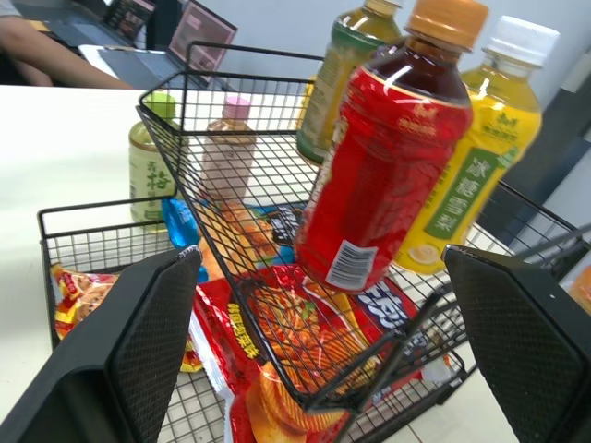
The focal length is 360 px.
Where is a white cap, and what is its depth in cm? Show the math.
Position in the image: (518, 39)
Edges: (494, 31), (551, 49)
Span in the image = √((551 − 494)² + (49 − 31)²) = 60 px
Physical span ≈ 2.8 cm
Depth = focal length × physical span ÷ span in the image = 360 × 2.8 ÷ 60 = 16.8 cm
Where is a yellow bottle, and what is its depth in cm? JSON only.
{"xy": [503, 129], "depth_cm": 18.1}
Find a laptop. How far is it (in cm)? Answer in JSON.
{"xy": [140, 68], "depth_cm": 112.6}
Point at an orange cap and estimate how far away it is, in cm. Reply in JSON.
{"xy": [454, 22], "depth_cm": 14.3}
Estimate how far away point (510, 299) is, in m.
0.075
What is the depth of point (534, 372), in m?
0.064
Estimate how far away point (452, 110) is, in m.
0.151
